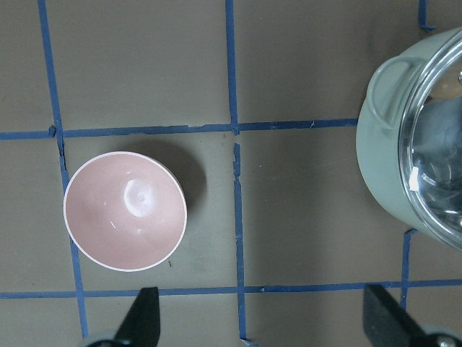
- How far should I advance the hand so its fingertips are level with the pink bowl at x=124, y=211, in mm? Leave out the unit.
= 298
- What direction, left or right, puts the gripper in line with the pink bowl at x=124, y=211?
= left
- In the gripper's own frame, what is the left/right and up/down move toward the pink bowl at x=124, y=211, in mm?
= 164 to the left, 27 down
